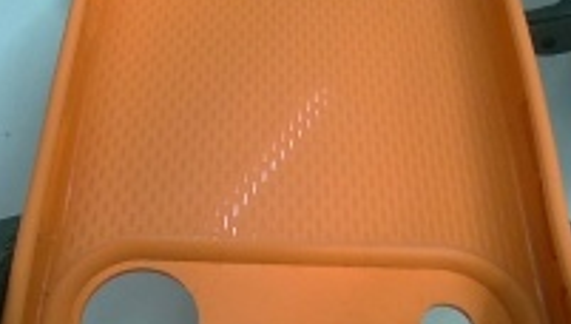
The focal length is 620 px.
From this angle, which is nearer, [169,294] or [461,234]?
[461,234]

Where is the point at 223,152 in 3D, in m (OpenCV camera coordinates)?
(-0.010, -0.001, 0.095)

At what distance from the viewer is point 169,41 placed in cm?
10.5

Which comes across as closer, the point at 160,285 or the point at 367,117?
the point at 367,117

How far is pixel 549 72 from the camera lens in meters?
0.217

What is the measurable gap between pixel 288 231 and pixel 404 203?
18mm

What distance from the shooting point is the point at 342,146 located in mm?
97

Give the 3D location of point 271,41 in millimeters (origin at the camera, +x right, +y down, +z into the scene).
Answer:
(-3, -21, 108)

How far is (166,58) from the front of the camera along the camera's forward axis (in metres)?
0.103

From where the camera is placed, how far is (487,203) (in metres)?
0.093

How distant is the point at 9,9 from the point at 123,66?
11.9cm

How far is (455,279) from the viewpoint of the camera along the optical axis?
0.087m

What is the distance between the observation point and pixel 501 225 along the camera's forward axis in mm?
91

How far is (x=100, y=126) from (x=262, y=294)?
37mm

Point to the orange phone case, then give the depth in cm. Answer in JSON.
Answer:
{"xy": [294, 223], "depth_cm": 8.9}

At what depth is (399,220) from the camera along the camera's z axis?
9.1 cm

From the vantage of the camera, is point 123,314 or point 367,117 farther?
point 123,314
